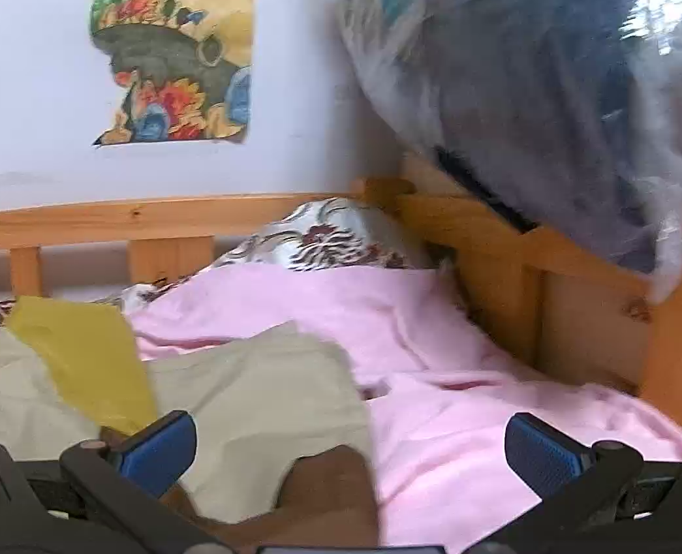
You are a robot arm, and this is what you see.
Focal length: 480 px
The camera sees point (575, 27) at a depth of 19.4 centimetres.
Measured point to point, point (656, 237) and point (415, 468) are 16.2 centimetres apart.
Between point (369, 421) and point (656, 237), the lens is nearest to point (656, 237).
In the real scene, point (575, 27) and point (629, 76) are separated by 3.9 centimetres, point to point.
